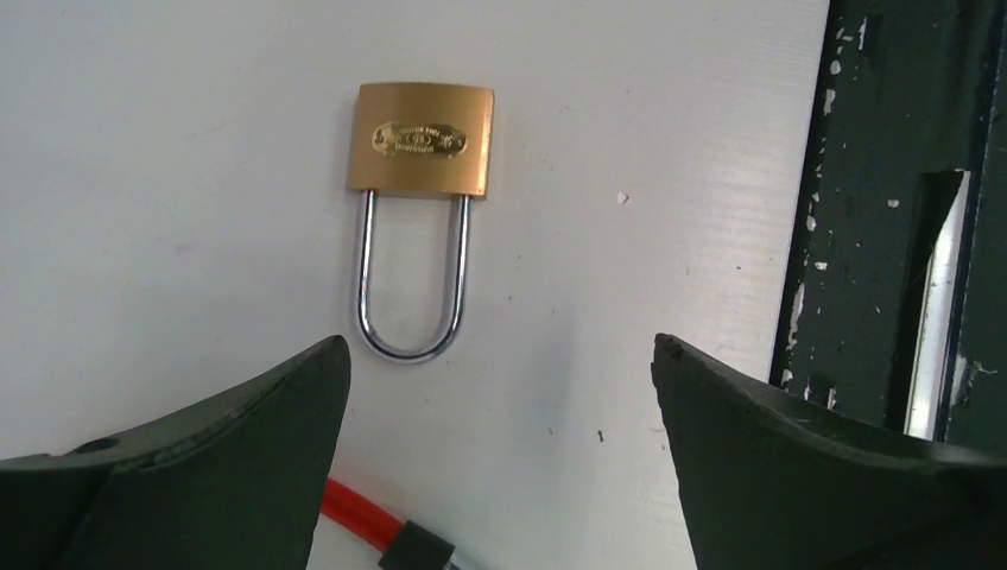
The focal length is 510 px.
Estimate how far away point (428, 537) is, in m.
0.20
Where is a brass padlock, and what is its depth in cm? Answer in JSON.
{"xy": [424, 121], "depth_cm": 20.6}
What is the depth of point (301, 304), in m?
0.22
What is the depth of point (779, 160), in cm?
21.2
